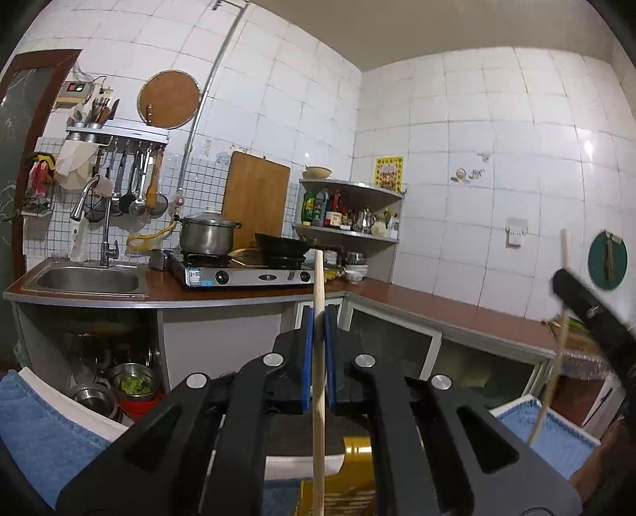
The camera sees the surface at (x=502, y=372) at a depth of 28.0 in.
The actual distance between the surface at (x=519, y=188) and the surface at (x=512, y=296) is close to 25.5 in.
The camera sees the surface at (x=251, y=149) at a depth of 54.4 in.
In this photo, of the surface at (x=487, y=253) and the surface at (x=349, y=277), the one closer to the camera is the surface at (x=487, y=253).
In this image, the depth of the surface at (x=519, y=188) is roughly 42.2 in.
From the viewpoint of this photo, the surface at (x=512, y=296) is 43.0 in away.
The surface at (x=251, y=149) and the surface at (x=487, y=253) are 62.3 in apart.
